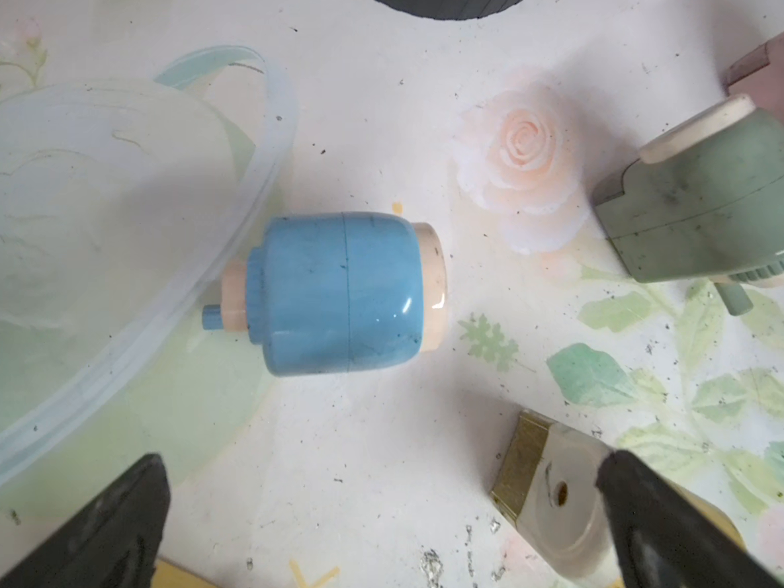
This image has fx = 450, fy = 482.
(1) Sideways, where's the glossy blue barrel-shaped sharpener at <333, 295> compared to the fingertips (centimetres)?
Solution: left 2.0
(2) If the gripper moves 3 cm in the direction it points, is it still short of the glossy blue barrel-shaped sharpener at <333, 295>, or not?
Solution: Yes.
